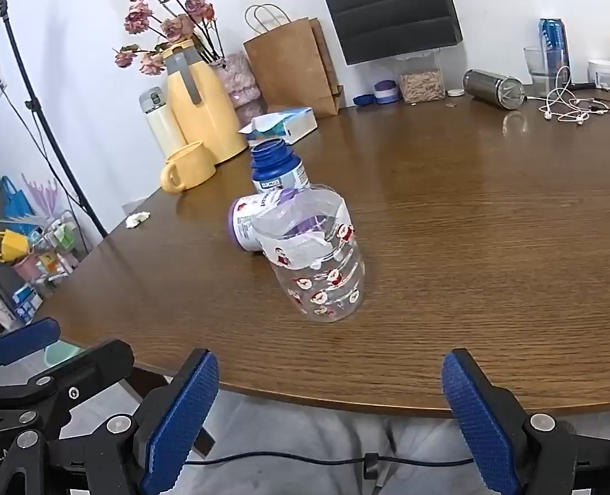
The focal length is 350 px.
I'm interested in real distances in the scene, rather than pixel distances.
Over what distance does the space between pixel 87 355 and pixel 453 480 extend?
31.4cm

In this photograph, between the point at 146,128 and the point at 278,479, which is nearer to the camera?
the point at 278,479

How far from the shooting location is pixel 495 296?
0.236 m

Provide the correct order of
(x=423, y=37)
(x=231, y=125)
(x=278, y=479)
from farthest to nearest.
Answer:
(x=231, y=125)
(x=423, y=37)
(x=278, y=479)

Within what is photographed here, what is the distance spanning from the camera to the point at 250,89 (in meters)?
0.868

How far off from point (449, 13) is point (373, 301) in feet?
1.977

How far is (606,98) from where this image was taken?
477mm

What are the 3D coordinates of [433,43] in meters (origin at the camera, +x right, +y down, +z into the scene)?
(0.249, -0.413, 0.589)

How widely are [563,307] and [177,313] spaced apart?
0.363 metres

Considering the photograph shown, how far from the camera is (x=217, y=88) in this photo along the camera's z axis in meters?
0.736

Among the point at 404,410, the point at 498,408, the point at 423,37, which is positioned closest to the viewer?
the point at 498,408

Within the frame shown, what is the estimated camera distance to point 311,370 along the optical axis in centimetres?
24.3

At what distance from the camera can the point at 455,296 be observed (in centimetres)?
25.2

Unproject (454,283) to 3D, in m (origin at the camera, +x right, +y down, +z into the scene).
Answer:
(0.119, 0.029, 0.263)

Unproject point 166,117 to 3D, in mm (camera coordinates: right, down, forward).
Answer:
(-316, -294, 719)

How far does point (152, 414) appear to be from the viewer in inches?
2.98

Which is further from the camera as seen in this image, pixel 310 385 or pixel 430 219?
pixel 430 219

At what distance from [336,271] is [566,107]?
1.894 feet

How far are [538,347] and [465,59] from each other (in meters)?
0.755

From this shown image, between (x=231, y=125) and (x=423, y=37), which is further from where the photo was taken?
(x=231, y=125)

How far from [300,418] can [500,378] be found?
0.789 ft

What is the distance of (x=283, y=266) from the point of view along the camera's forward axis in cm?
24.1

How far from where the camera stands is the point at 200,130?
0.745 metres
